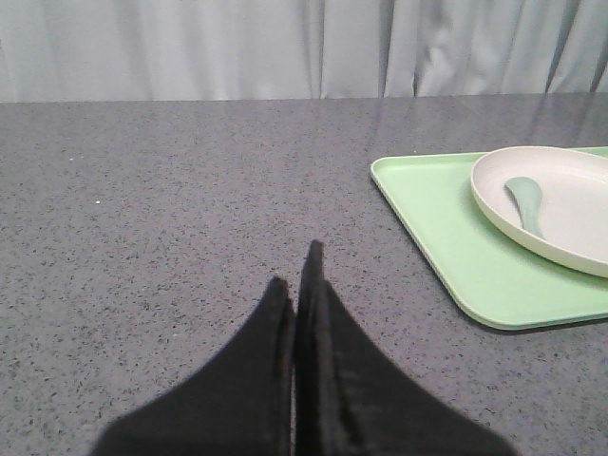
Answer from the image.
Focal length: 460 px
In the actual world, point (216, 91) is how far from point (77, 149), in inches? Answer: 9.2 inches
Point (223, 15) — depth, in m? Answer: 0.654 metres
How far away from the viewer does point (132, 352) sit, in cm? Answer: 31.6 centimetres
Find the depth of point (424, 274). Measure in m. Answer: 0.401 metres
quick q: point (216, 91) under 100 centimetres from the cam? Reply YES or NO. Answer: YES
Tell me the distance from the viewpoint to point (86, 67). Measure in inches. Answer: 25.9 inches
